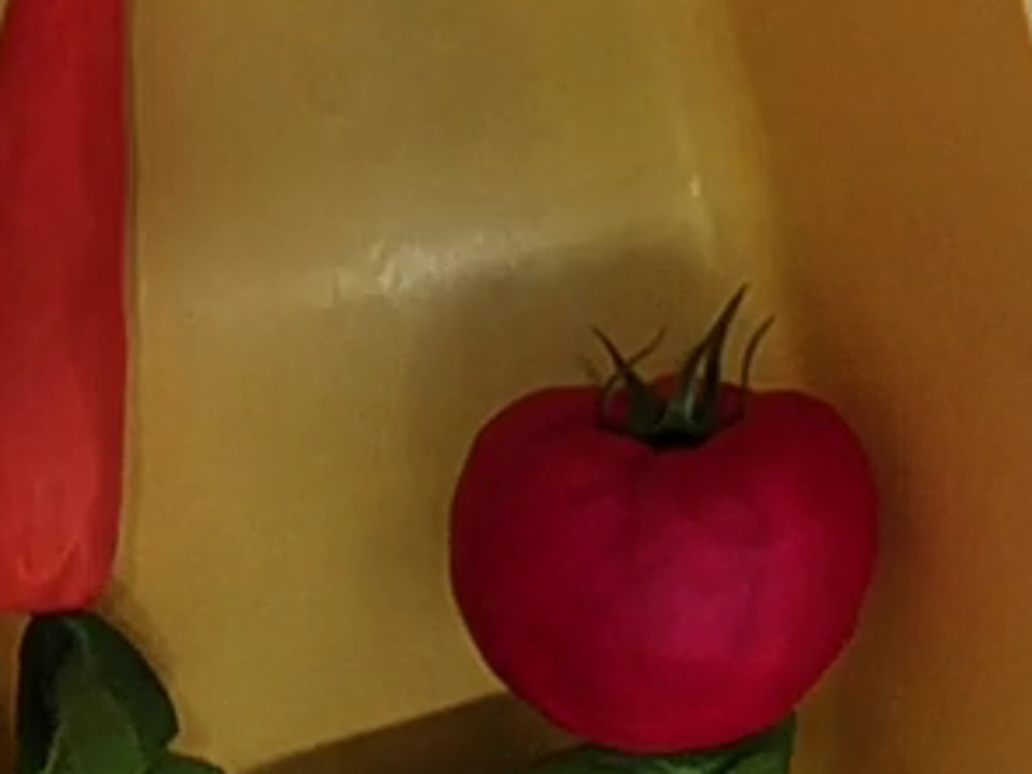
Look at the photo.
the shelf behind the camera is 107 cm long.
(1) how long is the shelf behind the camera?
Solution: 107 cm
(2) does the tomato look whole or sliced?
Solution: it looks whole.
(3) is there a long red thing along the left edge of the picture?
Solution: yes, there is
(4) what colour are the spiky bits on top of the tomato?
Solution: dark green
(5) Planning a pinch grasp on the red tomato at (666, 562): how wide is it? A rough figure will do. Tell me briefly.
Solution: The width across the red tomato at (666, 562) works out to 3 inches.
